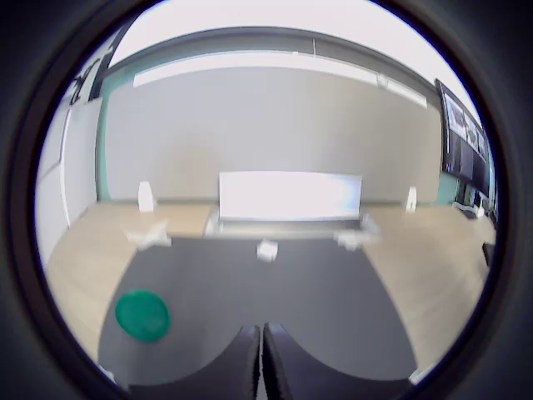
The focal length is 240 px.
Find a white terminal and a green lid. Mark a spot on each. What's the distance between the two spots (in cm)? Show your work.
White terminal: pixel (266, 251), depth ~ 35.4 cm
Green lid: pixel (142, 315), depth ~ 21.0 cm
Difference in the image plane ~ 16.7 cm
Depth difference = 35.4 - 21.0 = 14.4 cm
Total distance = sqrt(difference in the image plane**2 + depth difference**2) = sqrt(16.7**2 + 14.4**2) = 22.1 cm
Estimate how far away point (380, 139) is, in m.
0.473
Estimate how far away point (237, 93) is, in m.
0.425
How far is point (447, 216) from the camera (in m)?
0.479
